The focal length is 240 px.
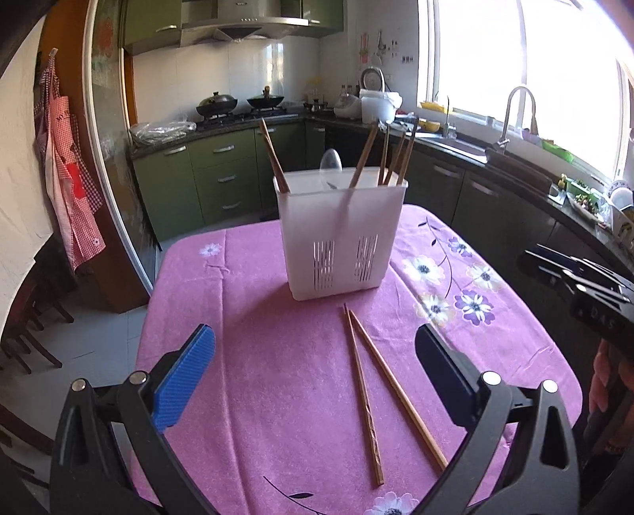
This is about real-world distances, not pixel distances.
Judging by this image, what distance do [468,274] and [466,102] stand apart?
148.5 cm

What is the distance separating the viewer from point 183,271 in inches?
14.73

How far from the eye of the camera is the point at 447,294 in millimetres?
329

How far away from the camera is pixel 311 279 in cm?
30.5

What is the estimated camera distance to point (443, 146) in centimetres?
85.2

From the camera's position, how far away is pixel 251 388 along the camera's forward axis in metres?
0.229

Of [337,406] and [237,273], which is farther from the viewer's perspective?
[237,273]

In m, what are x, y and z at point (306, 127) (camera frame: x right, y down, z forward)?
(-0.055, -0.980, 1.625)

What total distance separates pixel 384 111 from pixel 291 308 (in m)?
1.320

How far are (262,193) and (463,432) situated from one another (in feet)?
6.165

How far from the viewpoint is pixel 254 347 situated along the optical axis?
10.63 inches

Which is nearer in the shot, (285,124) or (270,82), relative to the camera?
(285,124)

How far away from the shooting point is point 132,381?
0.062 metres

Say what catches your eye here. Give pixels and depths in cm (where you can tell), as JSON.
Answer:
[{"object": "pink tablecloth", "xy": [258, 376], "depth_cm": 24.0}, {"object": "white utensil holder", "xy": [341, 234], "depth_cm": 26.8}, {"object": "spoon", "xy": [331, 163], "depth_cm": 27.7}, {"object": "sink", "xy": [522, 173]}, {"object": "dark cabinet run", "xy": [495, 214], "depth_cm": 69.5}]

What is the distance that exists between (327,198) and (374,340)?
173 mm

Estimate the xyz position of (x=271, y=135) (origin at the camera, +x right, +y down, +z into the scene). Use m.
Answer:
(-0.308, -0.895, 1.583)

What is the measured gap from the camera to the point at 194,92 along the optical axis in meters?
1.471
